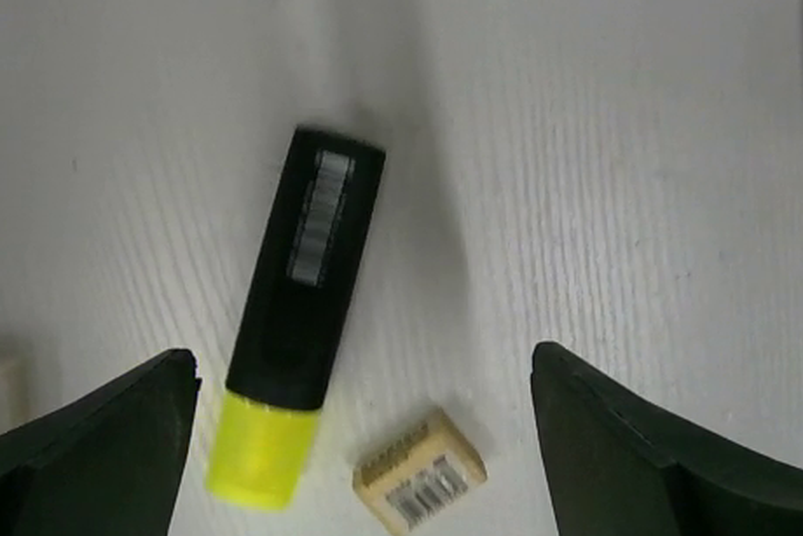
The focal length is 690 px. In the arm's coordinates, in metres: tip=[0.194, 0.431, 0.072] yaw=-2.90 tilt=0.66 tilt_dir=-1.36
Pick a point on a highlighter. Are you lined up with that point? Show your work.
Highlighter: at (301, 292)
Spot straight below the gripper: (364, 306)
Offset right in the image ~ -0.016 m
Offset up in the image ~ 0.008 m
Image right, in the arm's axes = (cos(yaw), sin(yaw)) = (cos(-2.90), sin(-2.90)) = (-0.971, -0.239)
Image up, in the arm's axes = (-sin(yaw), cos(yaw)) = (0.239, -0.971)
Move = offset right * image right + offset up * image up = -0.016 * (-0.971, -0.239) + 0.008 * (0.239, -0.971) = (0.017, -0.004) m
New position = tip + move = (0.194, 0.431) + (0.017, -0.004) = (0.211, 0.427) m
Distance to move = sqrt(0.017**2 + (-0.004)**2) = 0.017 m
Lined up (within 0.02 m)? 0.017 < 0.02, so yes
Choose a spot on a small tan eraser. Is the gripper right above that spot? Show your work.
Small tan eraser: at (428, 467)
Spot straight below the gripper: (364, 306)
Offset right in the image ~ 0.017 m
Offset up in the image ~ -0.044 m
Image right, in the arm's axes = (cos(yaw), sin(yaw)) = (cos(-2.90), sin(-2.90)) = (-0.971, -0.239)
Image up, in the arm's axes = (-sin(yaw), cos(yaw)) = (0.239, -0.971)
Move = offset right * image right + offset up * image up = 0.017 * (-0.971, -0.239) + (-0.044) * (0.239, -0.971) = (-0.027, 0.039) m
New position = tip + move = (0.194, 0.431) + (-0.027, 0.039) = (0.167, 0.470) m
Distance to move = sqrt((-0.027)**2 + 0.039**2) = 0.047 m
Lined up (within 0.02 m)? 0.047 >= 0.02, so no
